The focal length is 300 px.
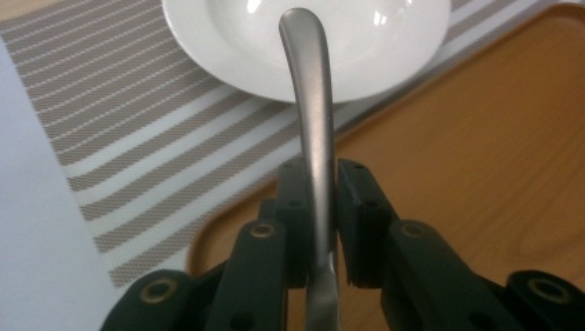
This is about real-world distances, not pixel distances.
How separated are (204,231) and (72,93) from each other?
150mm

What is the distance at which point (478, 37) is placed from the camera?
25.2 centimetres

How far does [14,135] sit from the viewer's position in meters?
0.203

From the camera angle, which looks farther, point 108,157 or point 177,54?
point 177,54

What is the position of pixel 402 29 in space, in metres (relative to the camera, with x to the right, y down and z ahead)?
(0.081, -0.100, 0.220)

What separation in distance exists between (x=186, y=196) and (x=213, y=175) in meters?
0.021

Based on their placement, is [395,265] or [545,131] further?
[545,131]

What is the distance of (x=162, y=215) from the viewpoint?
0.611ft

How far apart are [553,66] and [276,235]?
0.955 ft

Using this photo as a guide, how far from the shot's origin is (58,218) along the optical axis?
18.2cm

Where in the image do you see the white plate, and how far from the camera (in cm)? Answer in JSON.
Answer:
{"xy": [228, 55], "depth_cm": 20.1}

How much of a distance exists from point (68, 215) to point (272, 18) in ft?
0.667

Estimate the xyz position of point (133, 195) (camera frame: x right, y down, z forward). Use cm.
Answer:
(-10.2, 1.9, 19.0)

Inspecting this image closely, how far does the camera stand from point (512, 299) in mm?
55

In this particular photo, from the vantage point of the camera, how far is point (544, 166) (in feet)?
0.677

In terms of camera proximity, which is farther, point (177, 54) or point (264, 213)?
point (177, 54)

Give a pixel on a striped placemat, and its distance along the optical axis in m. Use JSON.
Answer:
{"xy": [137, 124], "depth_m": 0.209}

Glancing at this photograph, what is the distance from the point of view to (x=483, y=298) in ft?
0.165

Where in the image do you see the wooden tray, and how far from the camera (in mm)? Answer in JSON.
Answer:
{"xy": [483, 138], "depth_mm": 212}

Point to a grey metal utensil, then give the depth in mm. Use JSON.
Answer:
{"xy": [311, 104], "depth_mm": 100}

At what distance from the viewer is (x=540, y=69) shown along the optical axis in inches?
9.36
